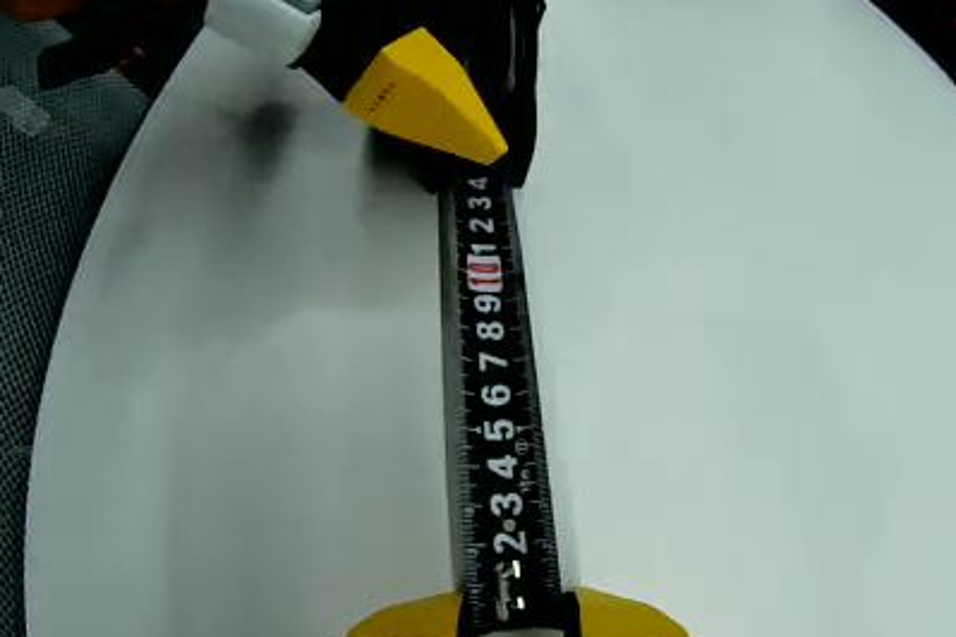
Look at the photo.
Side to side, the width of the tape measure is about two centimetres.
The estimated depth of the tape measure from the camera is twelve centimetres.
